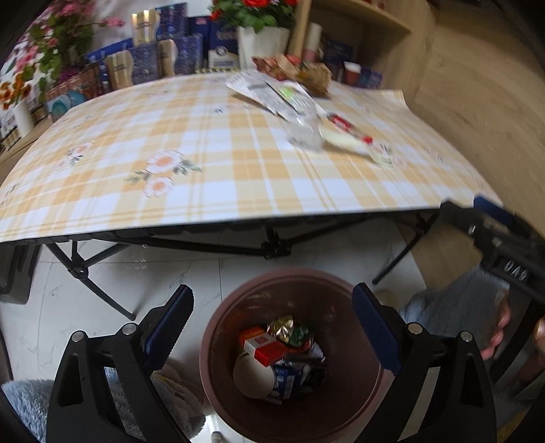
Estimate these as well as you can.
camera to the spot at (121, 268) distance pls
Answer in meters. Roughly 0.588 meters.
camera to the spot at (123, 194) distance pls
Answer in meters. Roughly 0.149 meters.
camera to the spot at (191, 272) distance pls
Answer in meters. Roughly 0.631 meters.
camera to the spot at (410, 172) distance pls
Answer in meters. Roughly 0.236 meters.
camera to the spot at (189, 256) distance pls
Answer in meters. Roughly 0.666 meters.
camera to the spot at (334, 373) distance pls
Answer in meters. Roughly 0.341 meters.
